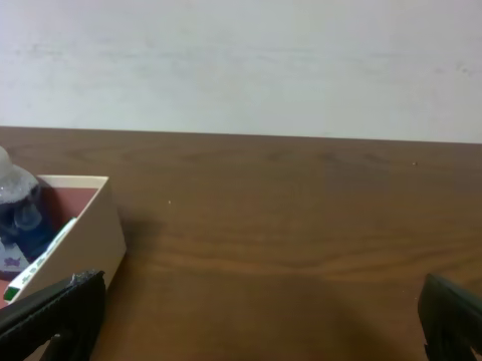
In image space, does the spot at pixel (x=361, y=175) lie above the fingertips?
yes
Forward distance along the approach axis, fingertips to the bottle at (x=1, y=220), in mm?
149
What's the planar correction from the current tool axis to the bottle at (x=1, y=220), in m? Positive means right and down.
[-0.208, 0.067]
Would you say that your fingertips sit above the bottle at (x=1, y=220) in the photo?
no
